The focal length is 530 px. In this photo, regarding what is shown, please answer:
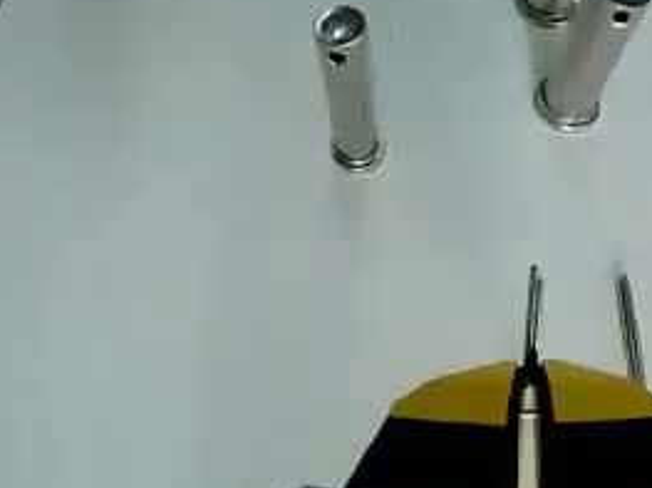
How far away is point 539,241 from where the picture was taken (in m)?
0.16

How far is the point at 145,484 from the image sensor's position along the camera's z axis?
0.505 ft

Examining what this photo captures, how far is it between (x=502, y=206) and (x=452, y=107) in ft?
0.14

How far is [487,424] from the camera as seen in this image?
0.09 metres

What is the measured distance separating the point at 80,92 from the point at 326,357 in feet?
0.49

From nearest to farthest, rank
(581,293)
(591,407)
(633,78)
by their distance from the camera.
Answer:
(591,407) < (581,293) < (633,78)

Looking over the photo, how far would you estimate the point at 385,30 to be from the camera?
19.8 cm

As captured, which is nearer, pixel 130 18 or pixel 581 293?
pixel 581 293

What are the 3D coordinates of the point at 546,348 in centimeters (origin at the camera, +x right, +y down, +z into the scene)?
(6.6, 3.4, 15.1)

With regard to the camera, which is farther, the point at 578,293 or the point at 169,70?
the point at 169,70

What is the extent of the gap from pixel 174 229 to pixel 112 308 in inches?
1.44

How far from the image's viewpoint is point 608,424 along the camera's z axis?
0.08 m

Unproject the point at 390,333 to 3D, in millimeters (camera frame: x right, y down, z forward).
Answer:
(19, 27, 160)

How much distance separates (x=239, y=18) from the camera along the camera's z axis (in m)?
0.21

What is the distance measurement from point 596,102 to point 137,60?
18.9 cm

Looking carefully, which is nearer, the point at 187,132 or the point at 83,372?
the point at 83,372

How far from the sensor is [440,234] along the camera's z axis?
168mm

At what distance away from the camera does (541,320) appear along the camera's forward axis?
0.15 meters

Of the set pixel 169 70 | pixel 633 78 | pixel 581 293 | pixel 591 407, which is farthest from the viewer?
pixel 169 70

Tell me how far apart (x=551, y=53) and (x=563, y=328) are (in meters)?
0.11

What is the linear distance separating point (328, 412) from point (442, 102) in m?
0.12

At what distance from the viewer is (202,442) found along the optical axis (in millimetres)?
157

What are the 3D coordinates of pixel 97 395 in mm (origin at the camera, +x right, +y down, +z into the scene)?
(-82, 54, 165)
